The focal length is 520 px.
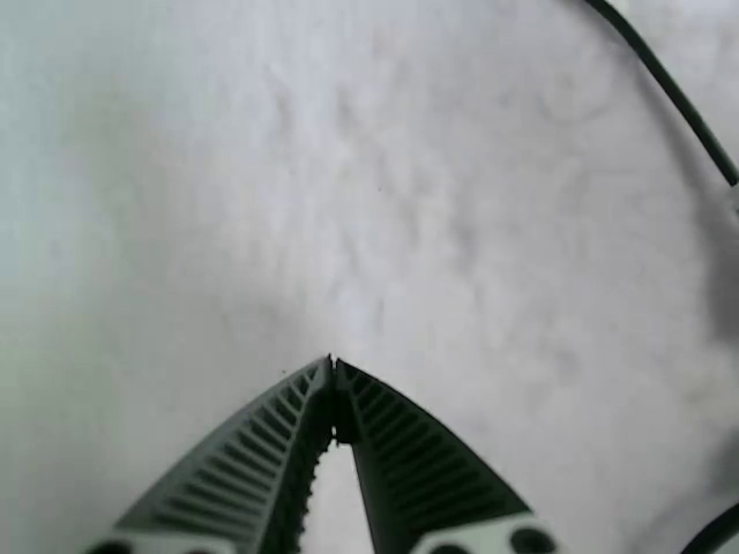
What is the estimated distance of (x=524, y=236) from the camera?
15.9cm

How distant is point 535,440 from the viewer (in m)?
0.155

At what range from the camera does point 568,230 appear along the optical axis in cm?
15.7

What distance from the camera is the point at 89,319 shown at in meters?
0.182

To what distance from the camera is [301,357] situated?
16.8cm

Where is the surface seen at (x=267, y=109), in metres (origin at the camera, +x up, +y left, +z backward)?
(0.057, 0.035, -0.176)

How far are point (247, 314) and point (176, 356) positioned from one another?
0.094 feet

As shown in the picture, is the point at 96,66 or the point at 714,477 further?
the point at 96,66

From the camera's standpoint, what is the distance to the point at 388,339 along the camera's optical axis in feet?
0.538

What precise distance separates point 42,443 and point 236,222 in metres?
0.104

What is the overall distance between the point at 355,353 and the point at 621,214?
0.091 m

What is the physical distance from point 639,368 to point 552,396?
0.084 ft

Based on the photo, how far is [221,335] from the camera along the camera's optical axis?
6.83 inches

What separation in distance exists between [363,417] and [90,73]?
16.4 centimetres

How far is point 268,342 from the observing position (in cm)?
17.1

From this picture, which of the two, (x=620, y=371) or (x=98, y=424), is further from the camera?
(x=98, y=424)

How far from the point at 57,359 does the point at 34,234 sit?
4.6 centimetres

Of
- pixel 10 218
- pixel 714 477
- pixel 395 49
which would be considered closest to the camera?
pixel 714 477

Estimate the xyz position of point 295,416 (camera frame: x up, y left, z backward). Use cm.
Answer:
(-2.8, 1.6, -10.5)

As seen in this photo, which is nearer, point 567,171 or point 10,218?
point 567,171

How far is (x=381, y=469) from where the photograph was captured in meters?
0.094

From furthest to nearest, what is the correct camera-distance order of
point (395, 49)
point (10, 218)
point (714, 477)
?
point (10, 218), point (395, 49), point (714, 477)

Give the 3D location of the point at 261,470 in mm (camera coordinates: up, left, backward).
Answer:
(-33, 19, -90)
